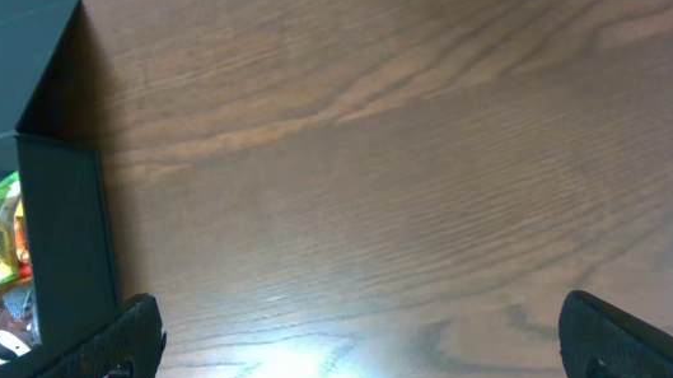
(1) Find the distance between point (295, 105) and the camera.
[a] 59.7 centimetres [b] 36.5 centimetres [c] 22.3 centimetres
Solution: b
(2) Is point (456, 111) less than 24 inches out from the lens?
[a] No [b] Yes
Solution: b
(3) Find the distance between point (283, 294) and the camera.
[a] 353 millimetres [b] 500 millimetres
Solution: a
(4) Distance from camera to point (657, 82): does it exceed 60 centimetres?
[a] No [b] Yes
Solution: a
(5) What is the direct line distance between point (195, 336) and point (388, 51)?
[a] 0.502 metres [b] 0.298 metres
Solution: b
